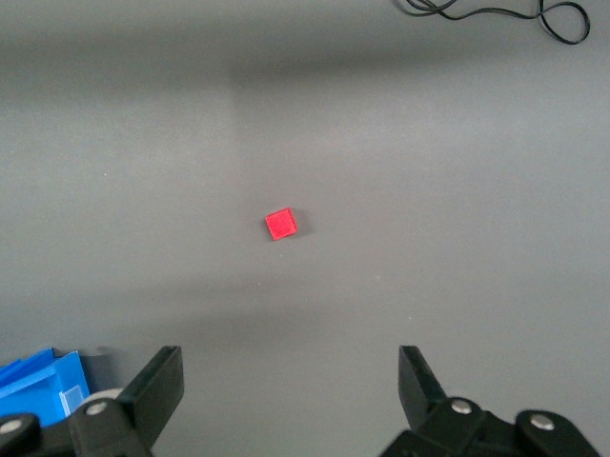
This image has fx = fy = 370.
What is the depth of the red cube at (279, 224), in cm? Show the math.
Physical size: about 4.0 cm
Endpoints: (269, 228), (293, 219)
Apparent size = sqrt((293 - 269)^2 + (228 - 219)^2) = 26 px
Distance from the camera = focal length * physical size / apparent size = 370 * 4.0 / 26 = 56.9 cm
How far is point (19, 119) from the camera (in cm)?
56.2
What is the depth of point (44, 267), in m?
0.598
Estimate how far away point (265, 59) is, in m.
0.542
